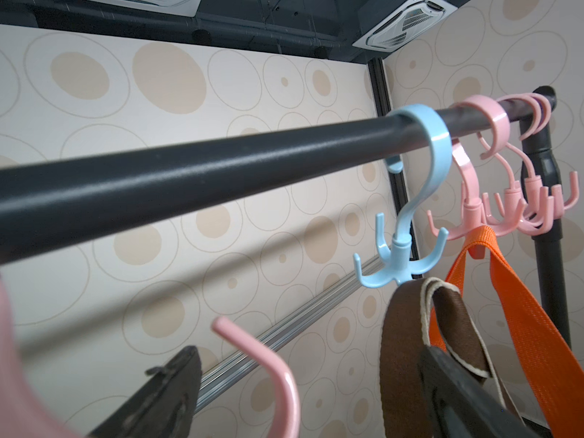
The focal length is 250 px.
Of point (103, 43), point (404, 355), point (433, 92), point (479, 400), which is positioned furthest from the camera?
point (433, 92)

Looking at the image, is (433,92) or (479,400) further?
(433,92)

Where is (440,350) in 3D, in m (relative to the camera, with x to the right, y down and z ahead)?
(0.052, 0.043, 0.082)

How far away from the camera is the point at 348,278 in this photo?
0.605m

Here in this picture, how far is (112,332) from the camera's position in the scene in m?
0.362

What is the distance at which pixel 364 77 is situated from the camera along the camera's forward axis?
678 millimetres

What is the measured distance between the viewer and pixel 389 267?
17.1 centimetres

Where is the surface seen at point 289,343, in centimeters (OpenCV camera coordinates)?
(-0.3, 24.7, 52.2)

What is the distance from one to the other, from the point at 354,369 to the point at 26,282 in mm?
639

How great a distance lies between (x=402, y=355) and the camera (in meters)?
0.134

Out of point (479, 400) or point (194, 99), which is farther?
point (194, 99)

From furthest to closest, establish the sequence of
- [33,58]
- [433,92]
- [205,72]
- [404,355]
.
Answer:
[433,92]
[205,72]
[33,58]
[404,355]

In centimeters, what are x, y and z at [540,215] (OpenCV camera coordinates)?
(24.0, -0.3, 21.7)

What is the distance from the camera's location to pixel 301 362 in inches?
21.20

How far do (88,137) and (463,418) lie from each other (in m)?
0.459

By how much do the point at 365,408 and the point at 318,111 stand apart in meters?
0.730

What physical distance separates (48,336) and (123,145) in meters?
0.246

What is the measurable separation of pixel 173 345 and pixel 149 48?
1.423 ft

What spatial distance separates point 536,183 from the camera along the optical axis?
0.217 meters

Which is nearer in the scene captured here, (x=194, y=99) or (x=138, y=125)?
(x=138, y=125)

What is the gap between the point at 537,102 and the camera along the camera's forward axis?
19.3cm

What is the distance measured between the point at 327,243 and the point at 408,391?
461 millimetres

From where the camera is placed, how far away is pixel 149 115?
393mm
